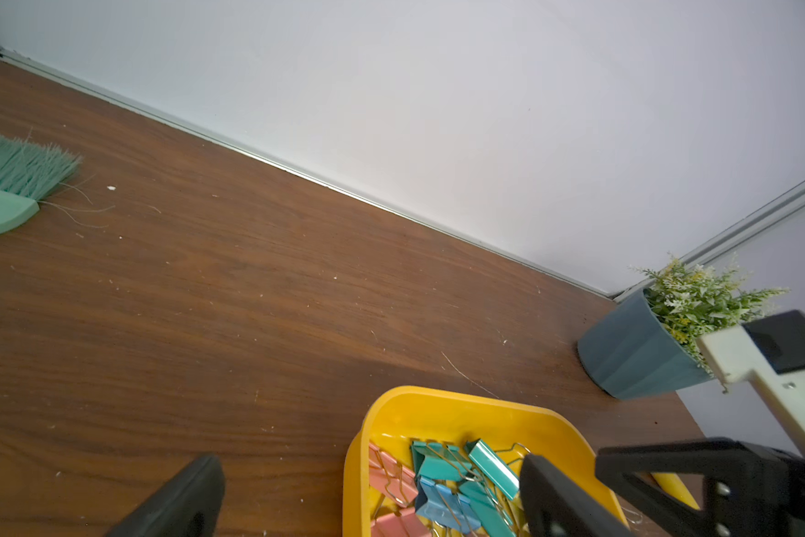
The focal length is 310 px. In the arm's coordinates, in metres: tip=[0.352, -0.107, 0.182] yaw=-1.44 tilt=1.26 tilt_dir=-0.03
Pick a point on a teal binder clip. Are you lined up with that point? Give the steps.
Teal binder clip: at (437, 459)
Spot straight below the gripper: (254, 534)
Error right in the image ≈ 0.143 m
Error up in the image ≈ 0.056 m
Image right, in the arm's axes = (cos(yaw), sin(yaw)) = (cos(-1.44), sin(-1.44)) = (0.130, -0.991)
Image up, in the arm's axes = (-sin(yaw), cos(yaw)) = (0.991, 0.130)
Move = error right × image right + error up × image up = 0.143 × (0.130, -0.991) + 0.056 × (0.991, 0.130) = (0.074, -0.134) m
New position = tip + move = (0.352, -0.107) + (0.074, -0.134) = (0.426, -0.241) m
Length of the move = √(0.074² + (-0.134)²) = 0.153 m
Lined up (within 0.02 m)? 0.153 ≥ 0.02, so no
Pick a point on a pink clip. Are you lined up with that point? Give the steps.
Pink clip: at (391, 478)
Spot straight below the gripper: (254, 534)
Error right in the image ≈ 0.098 m
Error up in the image ≈ 0.038 m
Image right, in the arm's axes = (cos(yaw), sin(yaw)) = (cos(-1.44), sin(-1.44)) = (0.130, -0.991)
Image up, in the arm's axes = (-sin(yaw), cos(yaw)) = (0.991, 0.130)
Move = error right × image right + error up × image up = 0.098 × (0.130, -0.991) + 0.038 × (0.991, 0.130) = (0.050, -0.092) m
New position = tip + move = (0.352, -0.107) + (0.050, -0.092) = (0.402, -0.199) m
Length of the move = √(0.050² + (-0.092)²) = 0.105 m
Lined up (within 0.02 m)? 0.105 ≥ 0.02, so no
